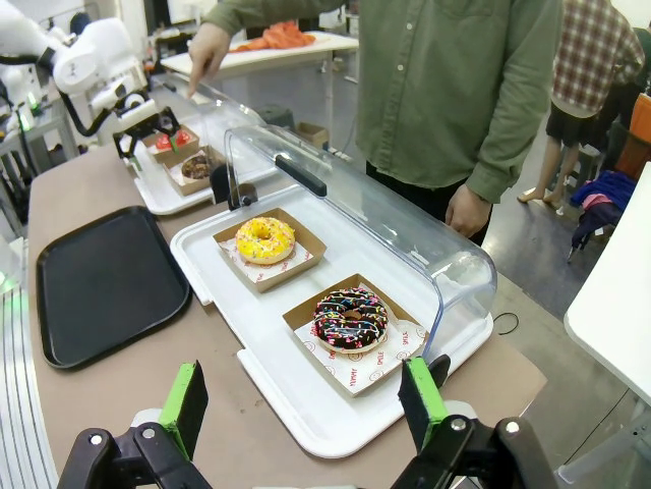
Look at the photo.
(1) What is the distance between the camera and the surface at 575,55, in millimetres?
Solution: 1226 mm
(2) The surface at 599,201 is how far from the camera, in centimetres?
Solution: 133.1 cm
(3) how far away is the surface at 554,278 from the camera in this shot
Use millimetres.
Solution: 1499 mm
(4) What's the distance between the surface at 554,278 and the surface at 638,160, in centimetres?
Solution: 87.0 cm
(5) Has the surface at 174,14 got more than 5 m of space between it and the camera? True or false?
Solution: false
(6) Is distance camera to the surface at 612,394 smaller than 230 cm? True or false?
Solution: true
